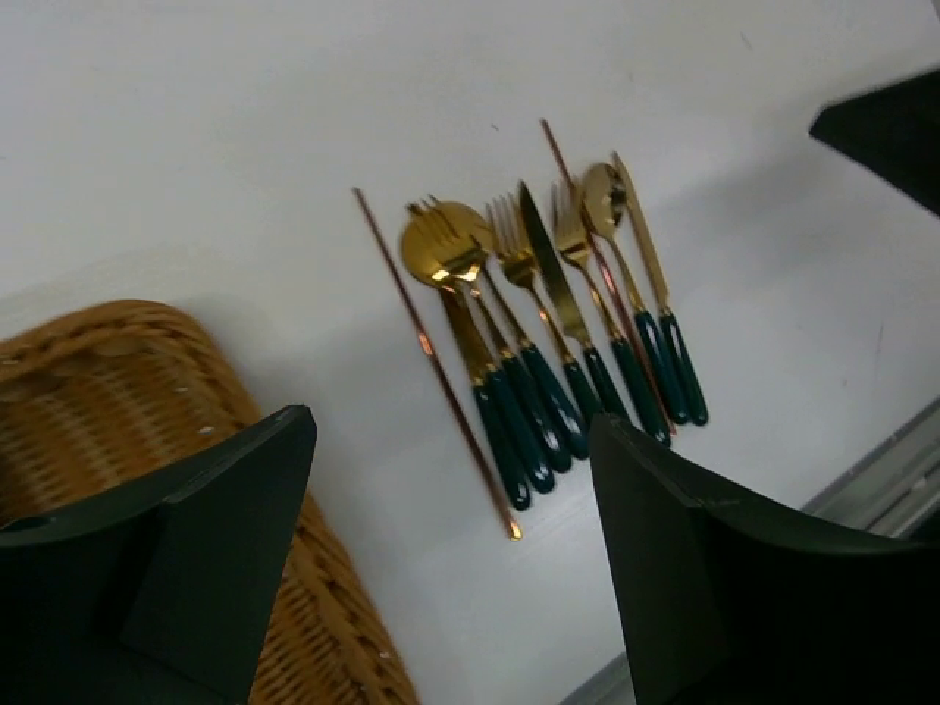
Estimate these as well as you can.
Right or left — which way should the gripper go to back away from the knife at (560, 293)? Left
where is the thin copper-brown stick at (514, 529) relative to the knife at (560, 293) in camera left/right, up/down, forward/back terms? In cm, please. Left: 3.1 centimeters, down: 14.7 centimeters, back: 2.2 centimeters
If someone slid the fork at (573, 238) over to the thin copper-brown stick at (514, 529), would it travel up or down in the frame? Down
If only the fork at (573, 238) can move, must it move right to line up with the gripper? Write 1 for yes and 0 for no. 0
